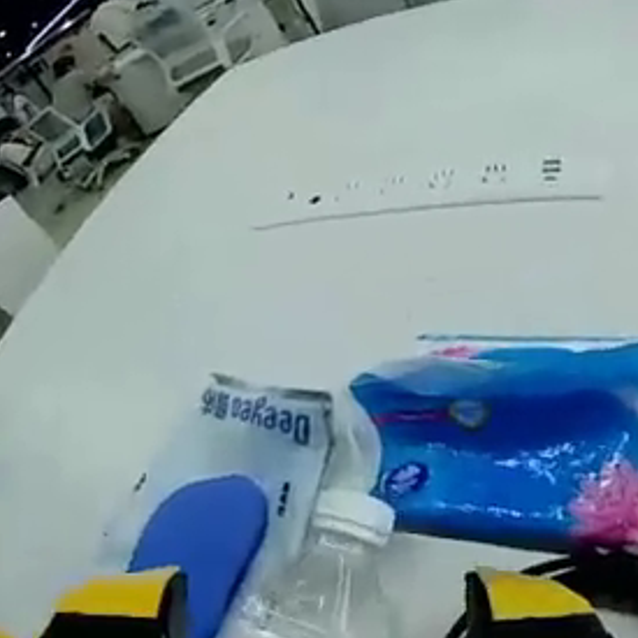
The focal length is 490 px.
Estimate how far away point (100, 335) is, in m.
0.473
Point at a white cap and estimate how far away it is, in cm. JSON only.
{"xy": [358, 516], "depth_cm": 18.8}
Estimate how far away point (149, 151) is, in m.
0.826
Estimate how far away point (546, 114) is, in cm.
35.9
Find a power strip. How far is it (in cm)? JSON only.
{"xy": [560, 175], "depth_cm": 30.9}
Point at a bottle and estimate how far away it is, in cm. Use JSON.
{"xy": [312, 636], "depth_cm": 15.9}
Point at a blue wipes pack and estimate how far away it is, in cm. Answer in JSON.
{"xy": [518, 441], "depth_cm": 19.4}
